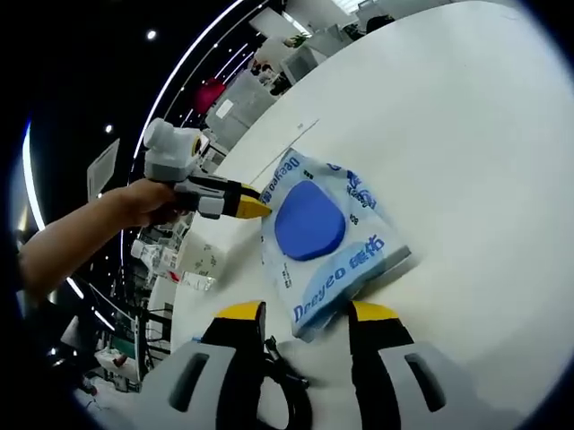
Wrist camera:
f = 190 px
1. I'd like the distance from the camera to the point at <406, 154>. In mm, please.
168 mm
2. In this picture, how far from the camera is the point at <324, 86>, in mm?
442 mm
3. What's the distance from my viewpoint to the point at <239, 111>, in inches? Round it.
38 in
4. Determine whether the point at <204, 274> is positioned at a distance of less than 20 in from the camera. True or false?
true
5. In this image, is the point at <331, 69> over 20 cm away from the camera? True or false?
true
